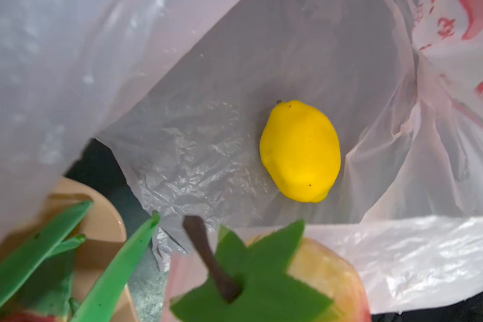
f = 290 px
### Do you know how wide the smooth yellow toy lemon at (x=300, y=141) is in centimeters?
7.3

